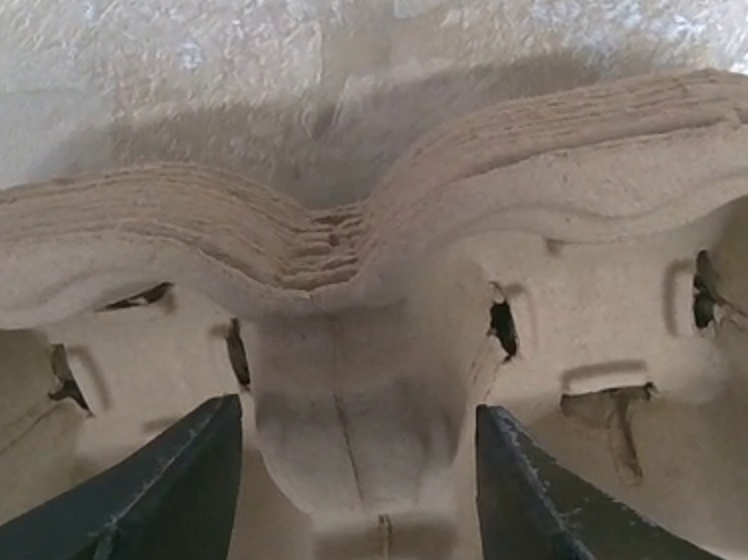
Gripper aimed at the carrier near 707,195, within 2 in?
No
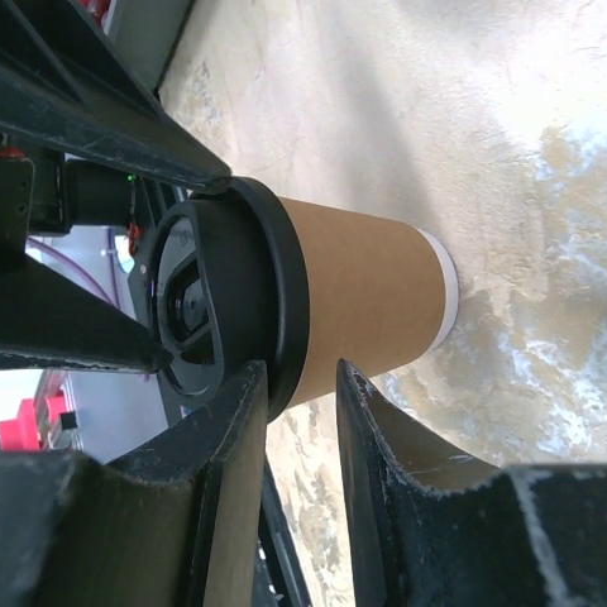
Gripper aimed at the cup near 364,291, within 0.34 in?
No
